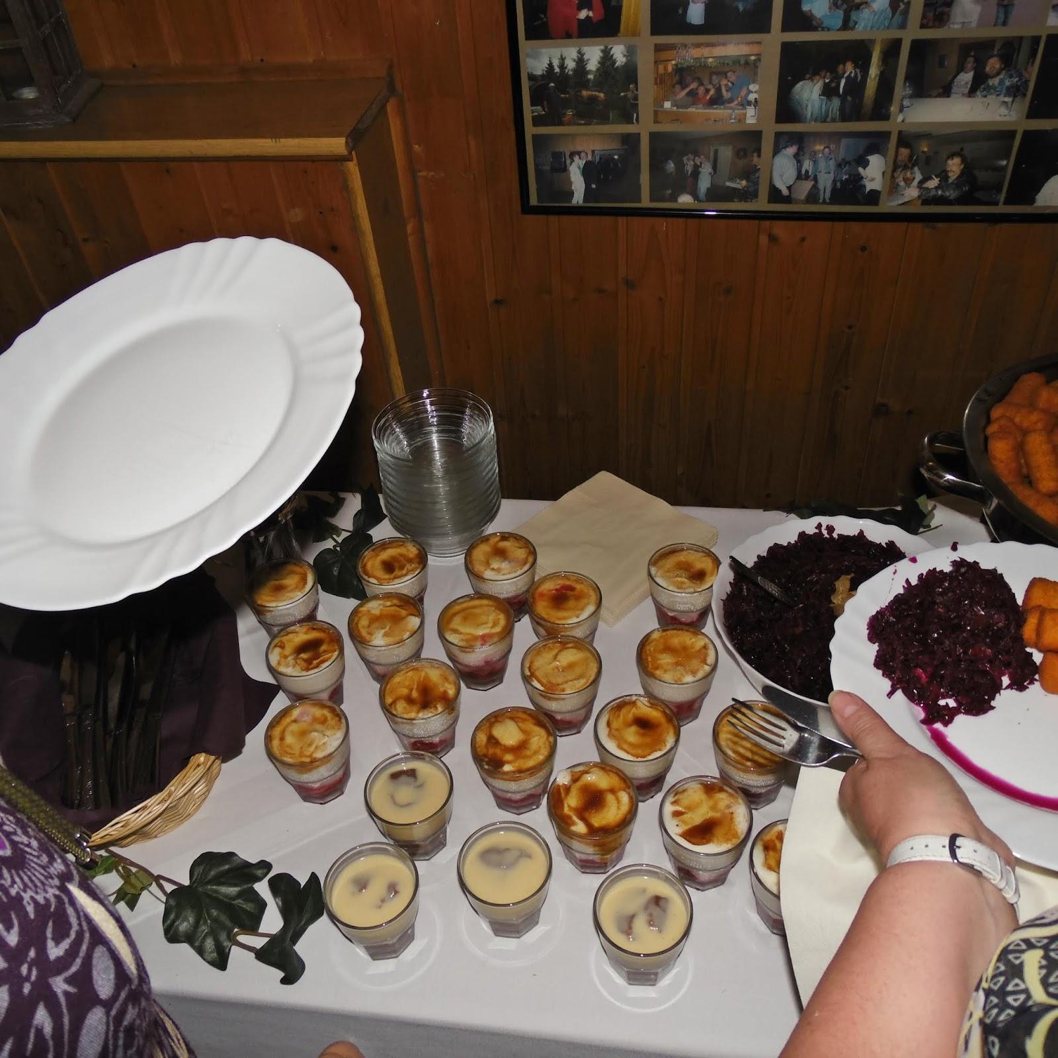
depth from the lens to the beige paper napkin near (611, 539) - 48.1 inches.
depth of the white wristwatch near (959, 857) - 30.8 inches.
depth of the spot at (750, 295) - 61.3 inches.
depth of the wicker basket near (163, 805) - 39.2 inches.
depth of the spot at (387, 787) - 40.3 inches.
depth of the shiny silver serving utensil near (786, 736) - 36.9 inches.
